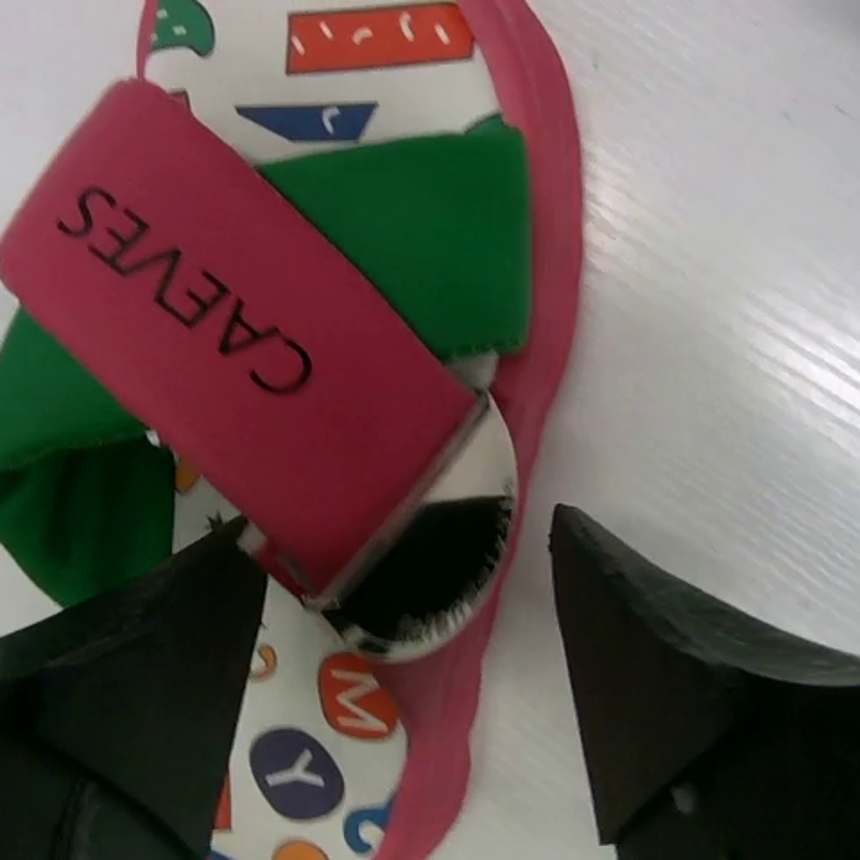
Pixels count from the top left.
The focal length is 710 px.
in the photo, does the flip-flop at (x=68, y=482) have to go down or up to get to the red strap at (x=153, y=251)?
up

Do you think the red strap at (x=153, y=251) is too wide for the gripper fingers if they open to 0.02 m?
yes

Give the horizontal direction the red strap at (x=153, y=251) has to move in to be centred in the image.
right

